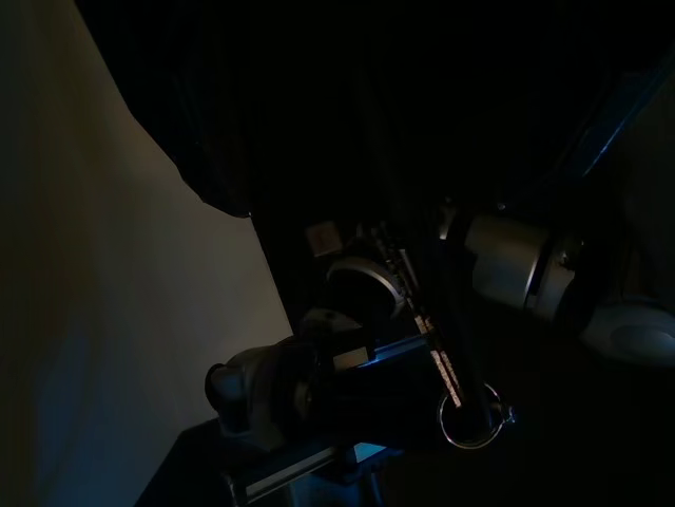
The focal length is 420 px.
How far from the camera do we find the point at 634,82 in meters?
0.064

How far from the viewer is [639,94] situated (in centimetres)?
6.4

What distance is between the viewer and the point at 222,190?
0.092m

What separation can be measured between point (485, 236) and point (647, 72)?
26.0cm

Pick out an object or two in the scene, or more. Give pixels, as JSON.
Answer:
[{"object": "ring", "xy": [471, 415]}]

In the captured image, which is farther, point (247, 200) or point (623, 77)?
point (247, 200)

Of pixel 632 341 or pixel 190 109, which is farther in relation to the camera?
pixel 632 341

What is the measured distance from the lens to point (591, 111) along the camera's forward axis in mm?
71

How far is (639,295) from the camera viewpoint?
288 millimetres

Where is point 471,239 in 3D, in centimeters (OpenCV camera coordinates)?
(10.2, -1.6, 31.7)

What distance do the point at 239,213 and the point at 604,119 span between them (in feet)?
0.253

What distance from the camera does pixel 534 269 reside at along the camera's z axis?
0.944 ft

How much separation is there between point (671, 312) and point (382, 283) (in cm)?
19.7

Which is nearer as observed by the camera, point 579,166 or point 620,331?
point 579,166

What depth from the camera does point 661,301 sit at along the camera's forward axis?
299mm

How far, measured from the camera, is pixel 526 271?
0.290 metres

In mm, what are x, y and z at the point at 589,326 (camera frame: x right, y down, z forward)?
(178, 47, 294)

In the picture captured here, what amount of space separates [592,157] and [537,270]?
230 millimetres
